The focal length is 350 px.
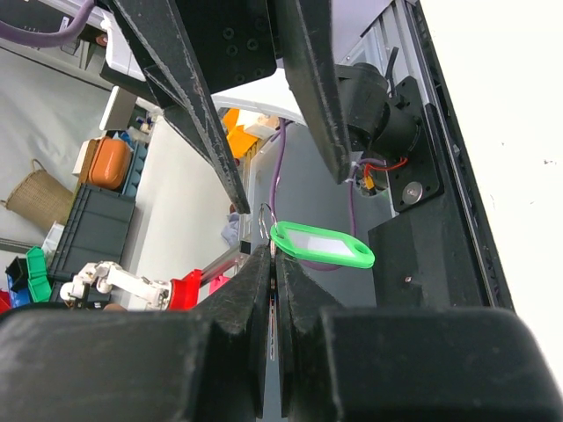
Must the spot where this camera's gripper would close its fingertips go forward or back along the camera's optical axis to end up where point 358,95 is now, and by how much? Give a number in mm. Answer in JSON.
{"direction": "forward", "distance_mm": 229}

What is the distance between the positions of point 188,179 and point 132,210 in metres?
0.56

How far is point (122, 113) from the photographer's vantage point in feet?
2.98

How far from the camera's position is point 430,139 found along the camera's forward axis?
43.0 cm

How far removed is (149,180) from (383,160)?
2.28 metres

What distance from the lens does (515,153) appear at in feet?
1.12

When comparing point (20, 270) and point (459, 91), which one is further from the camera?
point (20, 270)

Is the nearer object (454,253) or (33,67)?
(454,253)

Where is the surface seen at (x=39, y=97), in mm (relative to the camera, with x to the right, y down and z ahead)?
(-1824, -855, 2596)

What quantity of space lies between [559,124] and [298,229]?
0.31 m

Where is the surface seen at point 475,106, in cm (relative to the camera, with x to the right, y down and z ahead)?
(22.6, -11.9, 39.6)

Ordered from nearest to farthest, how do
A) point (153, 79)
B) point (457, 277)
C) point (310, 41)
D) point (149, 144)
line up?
point (310, 41), point (153, 79), point (457, 277), point (149, 144)

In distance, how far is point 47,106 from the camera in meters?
2.59

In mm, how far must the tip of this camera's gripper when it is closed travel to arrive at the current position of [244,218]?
754

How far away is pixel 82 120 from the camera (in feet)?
8.87

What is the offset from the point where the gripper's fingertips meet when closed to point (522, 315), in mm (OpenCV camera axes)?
(213, 72, 147)

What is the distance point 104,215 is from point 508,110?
2178 mm

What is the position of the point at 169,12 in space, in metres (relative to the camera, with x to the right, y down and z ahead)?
(-0.035, -0.063, 0.110)

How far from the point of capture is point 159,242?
7.604ft

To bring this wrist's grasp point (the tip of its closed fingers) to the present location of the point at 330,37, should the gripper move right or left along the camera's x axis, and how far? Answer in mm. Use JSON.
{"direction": "right", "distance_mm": 20}

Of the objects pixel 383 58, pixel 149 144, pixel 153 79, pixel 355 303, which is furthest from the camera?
pixel 149 144

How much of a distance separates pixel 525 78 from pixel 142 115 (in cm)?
304.0

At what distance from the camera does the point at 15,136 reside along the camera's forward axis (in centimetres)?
239.4

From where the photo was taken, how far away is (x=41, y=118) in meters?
2.54

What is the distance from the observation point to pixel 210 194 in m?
2.69

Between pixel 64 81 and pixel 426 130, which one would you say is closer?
pixel 426 130

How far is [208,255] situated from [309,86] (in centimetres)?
242.0
